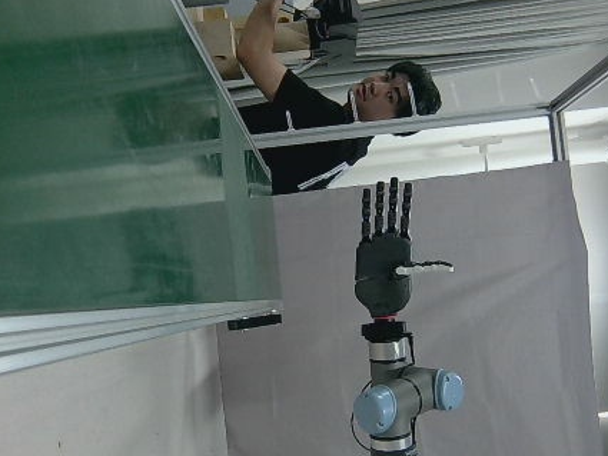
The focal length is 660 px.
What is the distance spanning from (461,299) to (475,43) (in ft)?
5.558

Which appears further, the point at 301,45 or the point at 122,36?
the point at 301,45

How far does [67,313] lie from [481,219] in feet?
4.879

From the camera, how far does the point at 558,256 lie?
5.381ft

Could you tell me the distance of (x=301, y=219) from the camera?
1662 millimetres

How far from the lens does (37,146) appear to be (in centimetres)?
26.4

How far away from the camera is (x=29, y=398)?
25.76 inches

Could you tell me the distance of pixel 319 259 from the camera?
1.645m

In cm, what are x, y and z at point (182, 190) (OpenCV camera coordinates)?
(-9.8, -3.0, 53.6)

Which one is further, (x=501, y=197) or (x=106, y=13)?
(x=501, y=197)

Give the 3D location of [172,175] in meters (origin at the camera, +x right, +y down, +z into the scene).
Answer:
(-0.100, -0.040, 0.505)

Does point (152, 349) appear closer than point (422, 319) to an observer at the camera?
Yes

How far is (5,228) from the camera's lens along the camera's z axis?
0.229m

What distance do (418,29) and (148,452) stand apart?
2395 millimetres

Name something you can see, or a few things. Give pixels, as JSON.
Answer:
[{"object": "person", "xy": [321, 97]}]

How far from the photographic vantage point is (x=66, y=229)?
11.15 inches

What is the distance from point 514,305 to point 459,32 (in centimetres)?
167.7

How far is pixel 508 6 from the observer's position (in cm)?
280.0
